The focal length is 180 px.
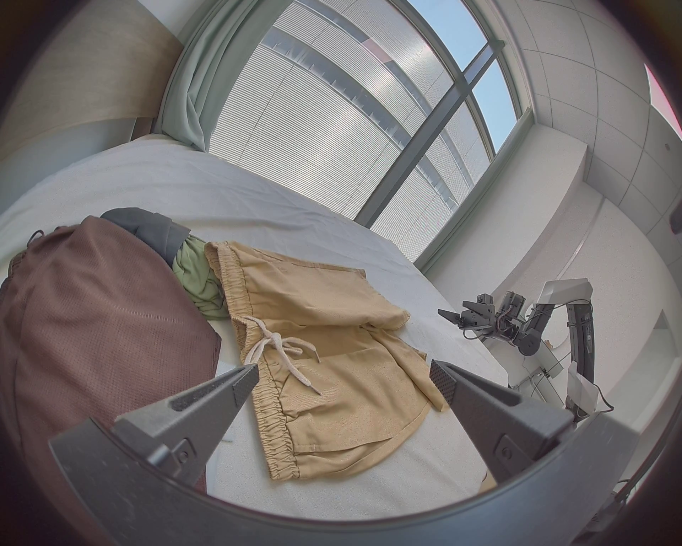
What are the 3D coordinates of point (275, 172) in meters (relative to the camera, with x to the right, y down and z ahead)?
(-0.415, -0.642, 1.046)

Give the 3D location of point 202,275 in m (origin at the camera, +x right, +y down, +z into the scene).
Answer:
(-0.187, 0.003, 0.213)

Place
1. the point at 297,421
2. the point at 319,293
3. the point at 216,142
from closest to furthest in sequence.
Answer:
the point at 297,421
the point at 319,293
the point at 216,142

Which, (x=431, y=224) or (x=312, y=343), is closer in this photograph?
(x=312, y=343)

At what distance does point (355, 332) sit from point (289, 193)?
87.6 cm

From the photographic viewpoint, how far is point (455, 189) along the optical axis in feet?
5.49

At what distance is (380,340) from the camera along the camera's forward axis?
1.250ft

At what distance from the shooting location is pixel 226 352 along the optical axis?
0.632 ft

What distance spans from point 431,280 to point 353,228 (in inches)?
53.63

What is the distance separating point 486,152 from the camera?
59.19 inches

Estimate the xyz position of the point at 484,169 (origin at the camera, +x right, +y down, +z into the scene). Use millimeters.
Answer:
(1682, -1224, 1631)

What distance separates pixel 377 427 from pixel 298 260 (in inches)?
14.38

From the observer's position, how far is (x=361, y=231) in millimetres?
1238

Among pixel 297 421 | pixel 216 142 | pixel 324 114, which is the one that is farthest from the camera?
pixel 324 114

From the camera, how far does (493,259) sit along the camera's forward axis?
5.209ft

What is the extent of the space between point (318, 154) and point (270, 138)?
326 millimetres

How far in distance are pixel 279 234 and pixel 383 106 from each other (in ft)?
4.19

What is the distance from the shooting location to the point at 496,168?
149.3cm

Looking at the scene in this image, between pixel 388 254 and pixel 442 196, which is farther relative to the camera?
pixel 442 196

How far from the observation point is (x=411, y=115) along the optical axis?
43.80 inches

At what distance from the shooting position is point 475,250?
1735 millimetres

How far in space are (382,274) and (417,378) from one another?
0.49 meters
